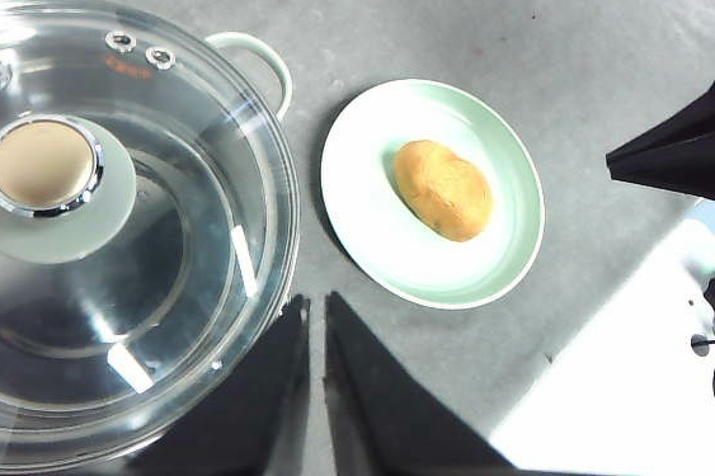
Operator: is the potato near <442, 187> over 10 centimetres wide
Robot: No.
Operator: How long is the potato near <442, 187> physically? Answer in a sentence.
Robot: It's 9.4 centimetres long.
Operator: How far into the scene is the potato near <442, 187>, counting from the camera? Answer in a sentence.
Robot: Its depth is about 46.9 centimetres.
